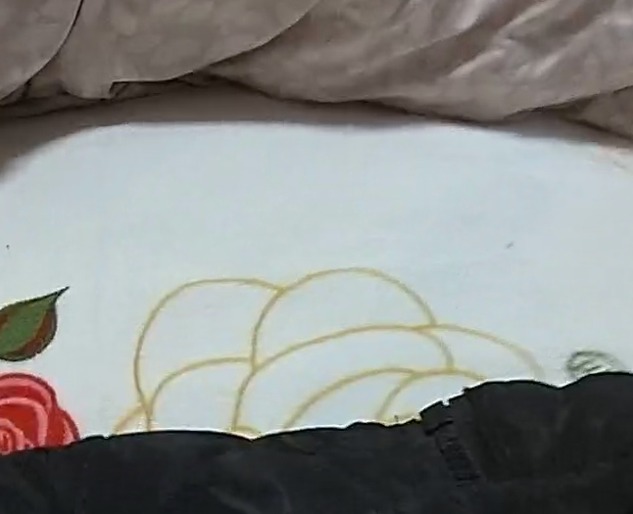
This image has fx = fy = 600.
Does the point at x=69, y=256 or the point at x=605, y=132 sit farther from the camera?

The point at x=605, y=132.

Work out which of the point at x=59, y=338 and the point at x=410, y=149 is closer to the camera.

The point at x=59, y=338.

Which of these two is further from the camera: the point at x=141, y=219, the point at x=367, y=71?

The point at x=367, y=71.

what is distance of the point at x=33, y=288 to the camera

9.6 in.

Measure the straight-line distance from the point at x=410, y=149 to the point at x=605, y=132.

7.5 in.

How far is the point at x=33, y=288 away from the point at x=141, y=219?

2.5 in.

